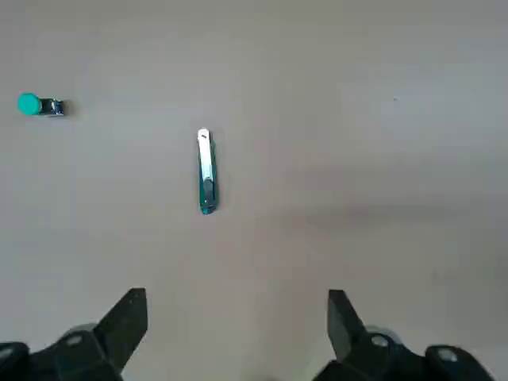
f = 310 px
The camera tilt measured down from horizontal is 82 deg.
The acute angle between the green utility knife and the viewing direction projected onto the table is 2 deg.
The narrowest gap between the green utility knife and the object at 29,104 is 0.270 m.
